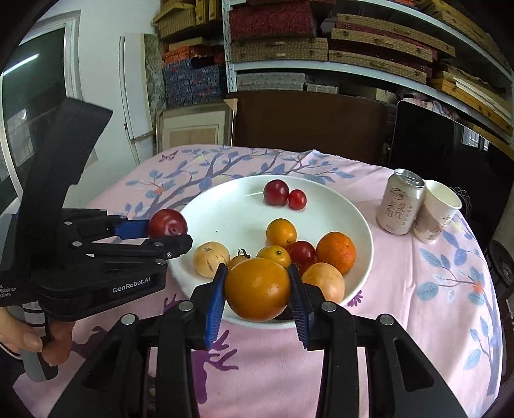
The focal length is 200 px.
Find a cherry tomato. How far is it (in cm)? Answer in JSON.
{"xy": [297, 196], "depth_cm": 29.4}
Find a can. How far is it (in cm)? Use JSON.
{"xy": [402, 201], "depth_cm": 22.4}
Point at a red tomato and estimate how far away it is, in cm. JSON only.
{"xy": [166, 222], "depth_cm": 16.1}
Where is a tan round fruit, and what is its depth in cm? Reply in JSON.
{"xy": [322, 275], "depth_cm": 15.1}
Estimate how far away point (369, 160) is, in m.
0.89
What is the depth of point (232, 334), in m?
0.17
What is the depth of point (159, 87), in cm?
112.2
